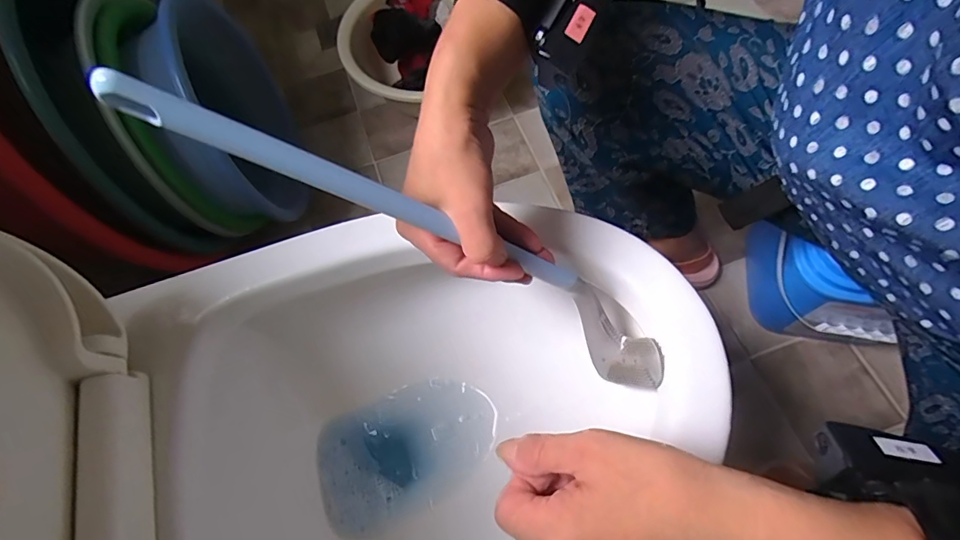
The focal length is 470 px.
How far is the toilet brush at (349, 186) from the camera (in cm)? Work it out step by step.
Edges: (98, 69), (663, 379)
Physical size across the view ~ 40.9 cm
Size in pixels = sqrt((663 - 98)**2 + (379 - 69)**2) = 644 px
Distance = focal length * physical size / size in pixels = 470 * 40.9 / 644 = 29.8 cm
